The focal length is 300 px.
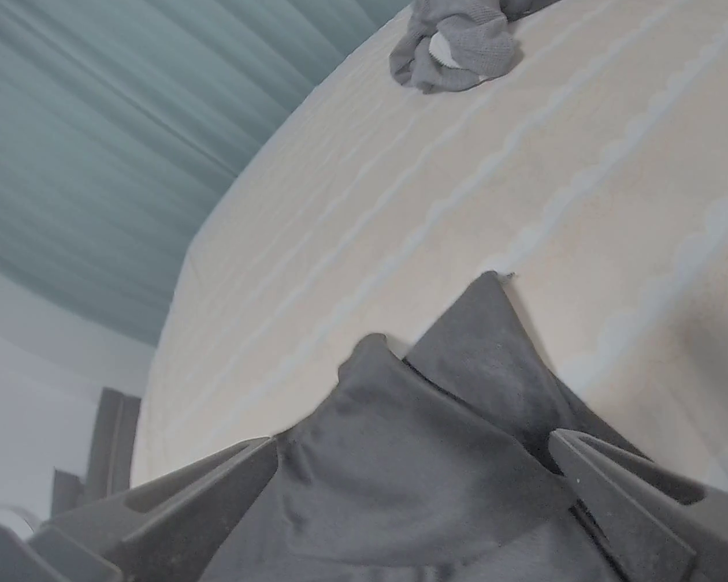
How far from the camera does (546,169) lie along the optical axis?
169mm

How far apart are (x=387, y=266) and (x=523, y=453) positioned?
16.7 cm

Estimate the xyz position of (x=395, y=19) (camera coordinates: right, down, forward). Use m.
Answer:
(0.078, -0.939, 0.816)

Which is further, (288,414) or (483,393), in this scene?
(288,414)

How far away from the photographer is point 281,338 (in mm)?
315

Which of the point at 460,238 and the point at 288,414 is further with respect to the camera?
the point at 288,414

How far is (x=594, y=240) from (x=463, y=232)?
8.8 cm

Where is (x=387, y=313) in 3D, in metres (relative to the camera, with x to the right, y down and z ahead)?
(0.017, 0.017, 0.218)

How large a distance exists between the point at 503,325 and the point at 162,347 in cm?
106.8

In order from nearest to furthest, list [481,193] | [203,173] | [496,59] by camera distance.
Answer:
[481,193] → [496,59] → [203,173]

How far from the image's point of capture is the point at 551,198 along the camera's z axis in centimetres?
15.9

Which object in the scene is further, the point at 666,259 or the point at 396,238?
the point at 396,238

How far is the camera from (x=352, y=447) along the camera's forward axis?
0.178m

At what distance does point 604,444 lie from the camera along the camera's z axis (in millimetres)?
62

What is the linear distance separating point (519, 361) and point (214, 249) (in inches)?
34.98

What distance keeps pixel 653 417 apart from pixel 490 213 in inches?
6.02

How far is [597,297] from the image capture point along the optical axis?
4.72 inches

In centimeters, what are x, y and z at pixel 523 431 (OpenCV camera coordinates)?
(7.1, 6.4, 11.6)

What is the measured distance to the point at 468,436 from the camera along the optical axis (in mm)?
129

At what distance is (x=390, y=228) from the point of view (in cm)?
25.8

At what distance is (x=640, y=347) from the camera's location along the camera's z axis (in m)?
0.097

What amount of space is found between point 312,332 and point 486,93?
0.954 feet

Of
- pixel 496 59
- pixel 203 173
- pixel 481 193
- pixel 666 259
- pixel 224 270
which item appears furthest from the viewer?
pixel 203 173
